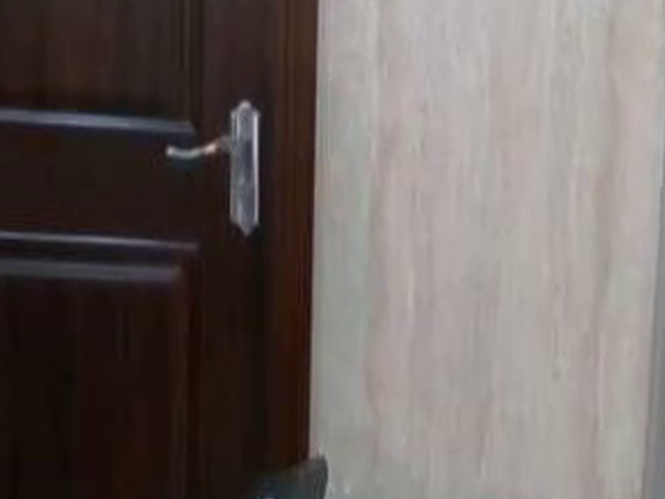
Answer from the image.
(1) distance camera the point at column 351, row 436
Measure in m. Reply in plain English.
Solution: Looking through the camera, the point at column 351, row 436 is about 1.089 meters away.
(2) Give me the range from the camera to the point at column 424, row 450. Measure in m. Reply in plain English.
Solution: The depth of the point at column 424, row 450 is 1.080 meters.
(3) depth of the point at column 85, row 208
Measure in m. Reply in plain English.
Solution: The point at column 85, row 208 appears at a camera distance of 1.201 meters.
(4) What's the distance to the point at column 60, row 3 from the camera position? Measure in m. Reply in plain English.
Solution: The z-distance from the camera to the point at column 60, row 3 is 1.174 meters.
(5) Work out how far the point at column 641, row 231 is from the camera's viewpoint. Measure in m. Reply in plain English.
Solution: The estimated depth of the point at column 641, row 231 from the camera is 1.019 meters.
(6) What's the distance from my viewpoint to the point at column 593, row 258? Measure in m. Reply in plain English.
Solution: The camera is separated from the point at column 593, row 258 by 1.031 meters.
